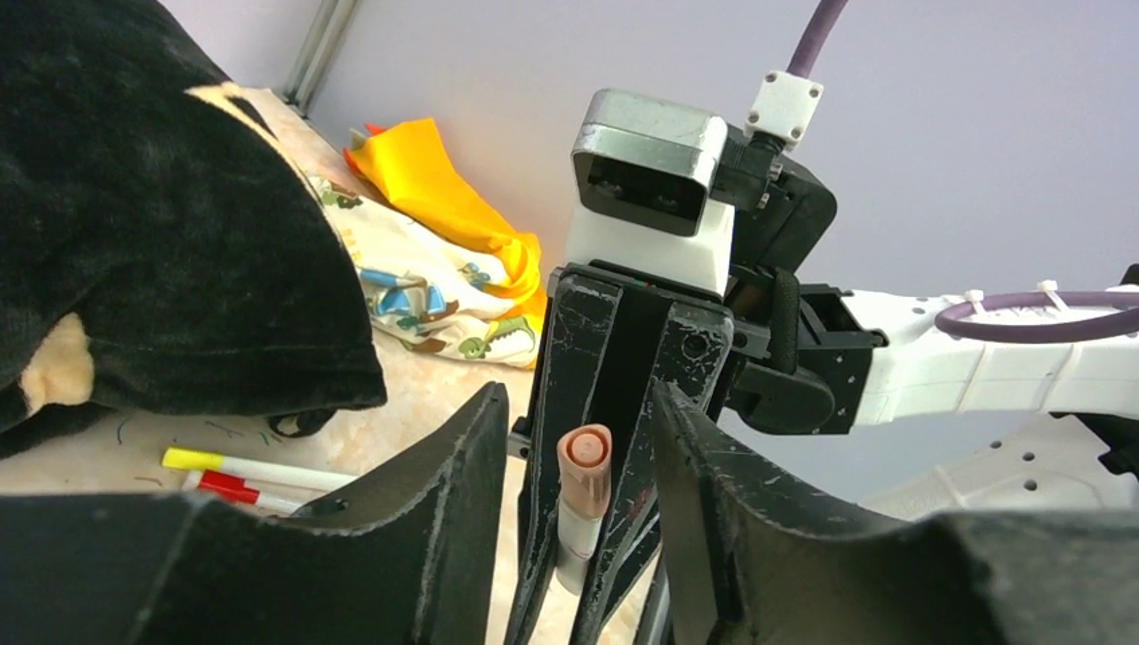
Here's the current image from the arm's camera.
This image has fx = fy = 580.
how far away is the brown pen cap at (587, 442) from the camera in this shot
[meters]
It's roughly 0.131 m from the lens.
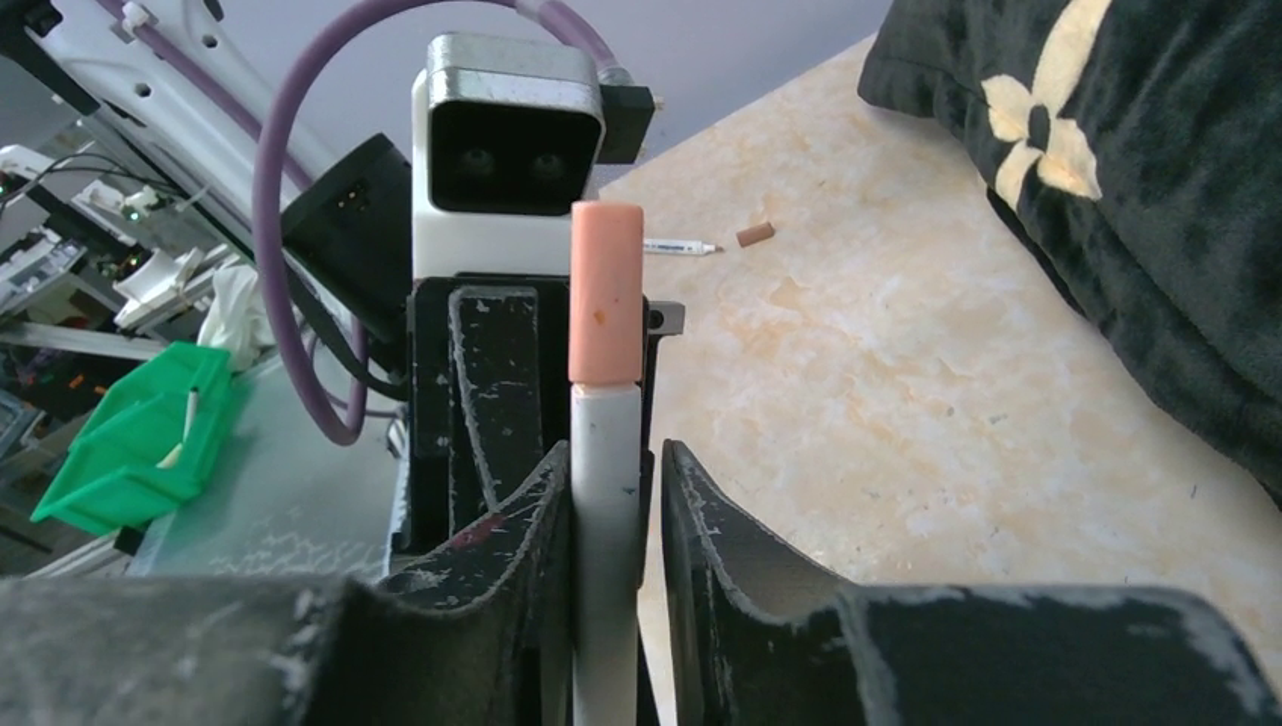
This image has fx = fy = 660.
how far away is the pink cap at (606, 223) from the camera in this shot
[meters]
It's roughly 0.111 m from the lens.
